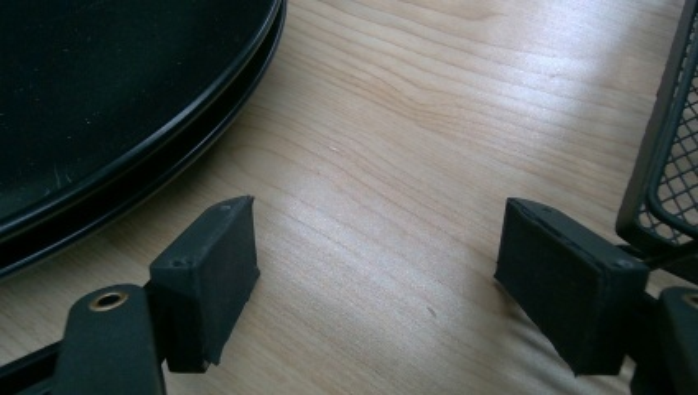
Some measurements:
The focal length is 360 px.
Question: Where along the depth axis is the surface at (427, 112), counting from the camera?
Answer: Looks like 13.6 centimeters.

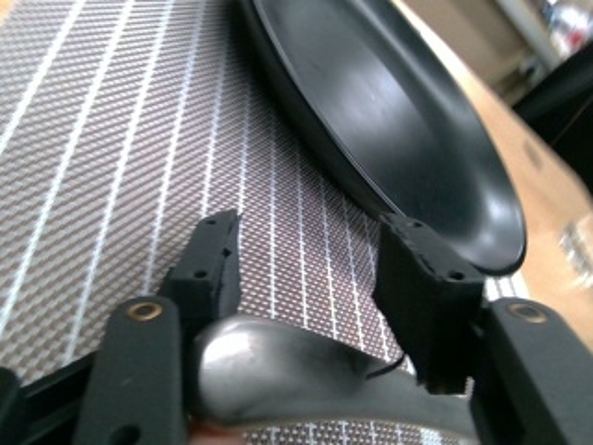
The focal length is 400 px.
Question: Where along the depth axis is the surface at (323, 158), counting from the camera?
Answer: Looks like 15.0 centimeters.

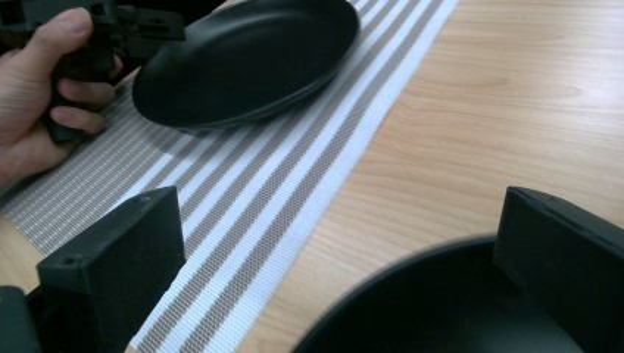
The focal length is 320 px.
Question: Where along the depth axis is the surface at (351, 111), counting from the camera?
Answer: Looks like 23.9 centimeters.

